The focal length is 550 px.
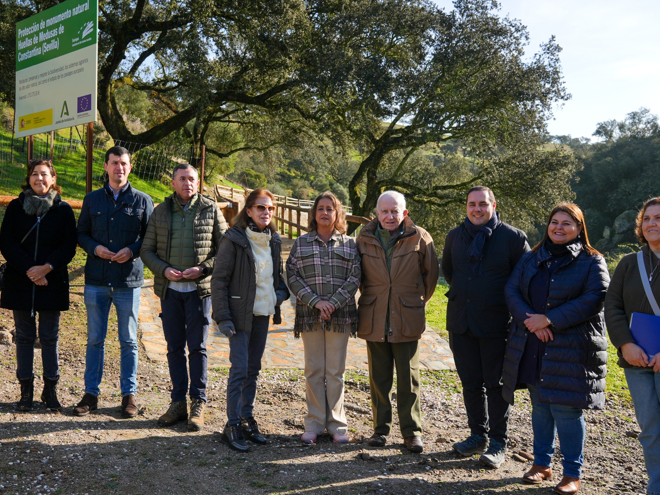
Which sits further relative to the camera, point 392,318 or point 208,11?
point 208,11

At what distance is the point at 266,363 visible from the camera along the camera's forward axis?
622cm

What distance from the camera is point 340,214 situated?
4115 millimetres

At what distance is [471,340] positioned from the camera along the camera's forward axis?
3.95 m

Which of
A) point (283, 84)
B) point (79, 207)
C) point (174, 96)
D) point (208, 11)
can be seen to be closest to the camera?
point (79, 207)

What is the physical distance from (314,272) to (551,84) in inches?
604

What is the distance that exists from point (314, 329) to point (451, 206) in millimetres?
16518

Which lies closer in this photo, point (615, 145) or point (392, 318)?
point (392, 318)

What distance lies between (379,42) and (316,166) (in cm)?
3130

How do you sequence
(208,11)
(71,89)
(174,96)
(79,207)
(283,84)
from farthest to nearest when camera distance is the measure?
(174,96) → (283,84) → (208,11) → (79,207) → (71,89)

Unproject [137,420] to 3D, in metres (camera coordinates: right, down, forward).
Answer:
(-1.47, 1.32, 4.17)

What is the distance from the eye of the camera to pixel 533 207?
17788 mm

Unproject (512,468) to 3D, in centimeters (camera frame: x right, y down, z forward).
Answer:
(127, 154, 387)

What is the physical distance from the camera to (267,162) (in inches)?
897

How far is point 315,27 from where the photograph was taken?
585 inches

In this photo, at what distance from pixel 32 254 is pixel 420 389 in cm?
363

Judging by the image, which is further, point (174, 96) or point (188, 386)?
point (174, 96)

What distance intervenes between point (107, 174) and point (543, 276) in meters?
3.25

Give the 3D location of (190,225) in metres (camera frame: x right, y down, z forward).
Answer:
(-1.05, -0.16, 4.10)

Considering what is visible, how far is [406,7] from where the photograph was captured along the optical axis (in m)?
15.1

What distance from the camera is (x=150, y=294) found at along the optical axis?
27.7 feet

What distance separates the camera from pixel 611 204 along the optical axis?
39123 millimetres

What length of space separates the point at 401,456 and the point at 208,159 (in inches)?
842
